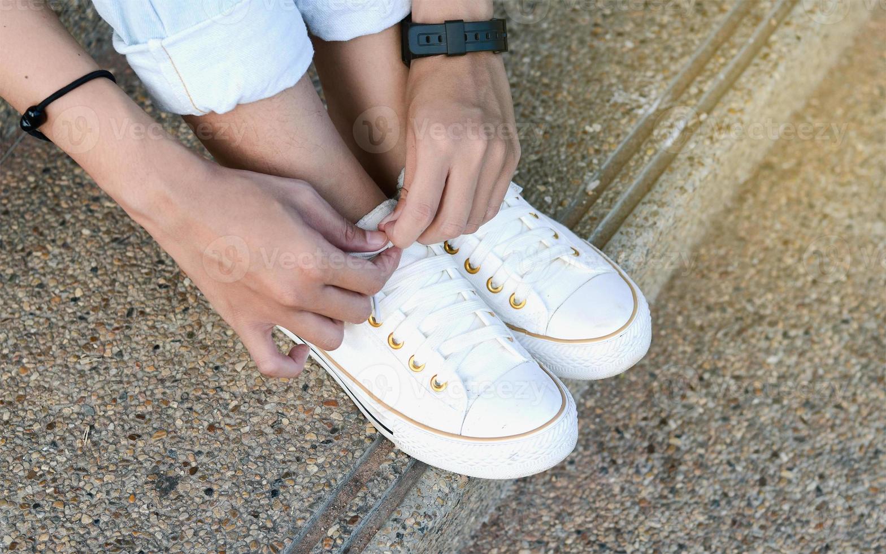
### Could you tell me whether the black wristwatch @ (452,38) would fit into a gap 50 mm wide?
yep

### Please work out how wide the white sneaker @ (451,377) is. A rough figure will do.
101 mm

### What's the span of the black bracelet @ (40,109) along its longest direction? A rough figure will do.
54 mm

